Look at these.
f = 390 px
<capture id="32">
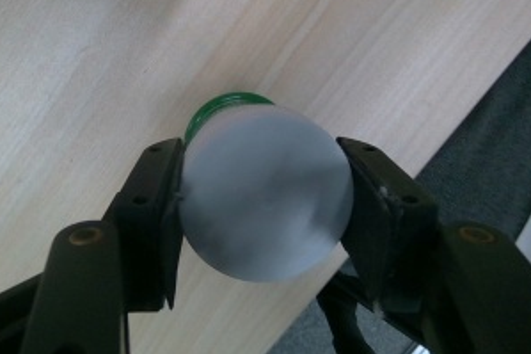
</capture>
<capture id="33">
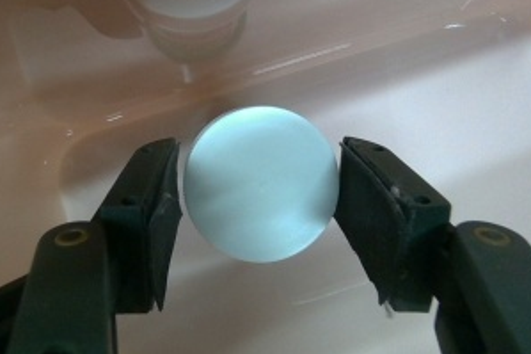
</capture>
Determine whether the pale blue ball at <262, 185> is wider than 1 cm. Yep.
